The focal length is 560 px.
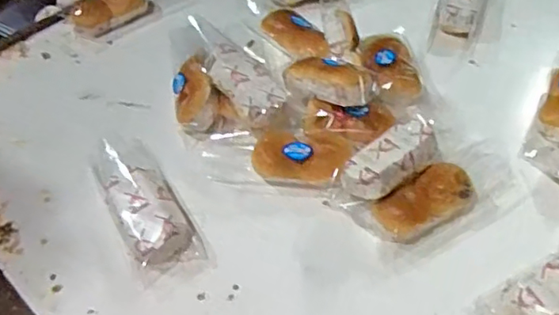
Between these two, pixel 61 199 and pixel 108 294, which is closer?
pixel 108 294

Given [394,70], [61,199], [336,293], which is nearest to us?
[336,293]

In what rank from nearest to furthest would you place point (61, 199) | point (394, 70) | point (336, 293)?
point (336, 293) < point (61, 199) < point (394, 70)

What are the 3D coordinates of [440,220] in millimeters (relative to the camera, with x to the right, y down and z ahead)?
(201, 79, 702)

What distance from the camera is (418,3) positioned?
3.329 ft

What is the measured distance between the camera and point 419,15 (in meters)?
1.001

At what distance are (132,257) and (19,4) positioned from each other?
1.005m

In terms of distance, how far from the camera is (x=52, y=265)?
0.708 m

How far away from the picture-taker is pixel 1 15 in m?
1.392

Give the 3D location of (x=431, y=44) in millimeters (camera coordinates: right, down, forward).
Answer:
(251, -187, 930)

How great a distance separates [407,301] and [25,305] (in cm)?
45.6

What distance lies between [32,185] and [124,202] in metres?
0.157

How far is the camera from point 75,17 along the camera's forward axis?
3.231 feet

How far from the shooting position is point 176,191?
0.766 m

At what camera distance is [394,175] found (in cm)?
68.9

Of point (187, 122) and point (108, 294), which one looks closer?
point (108, 294)

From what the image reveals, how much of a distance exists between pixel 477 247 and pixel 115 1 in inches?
29.02

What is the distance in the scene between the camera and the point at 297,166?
0.753 metres

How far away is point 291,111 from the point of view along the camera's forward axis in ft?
2.681

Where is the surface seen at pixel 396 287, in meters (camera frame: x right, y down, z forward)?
(0.140, 0.156, 0.671)

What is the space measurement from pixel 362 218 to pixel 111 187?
1.089 ft

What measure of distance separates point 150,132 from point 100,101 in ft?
0.363

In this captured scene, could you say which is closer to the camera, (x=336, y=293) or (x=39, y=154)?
(x=336, y=293)
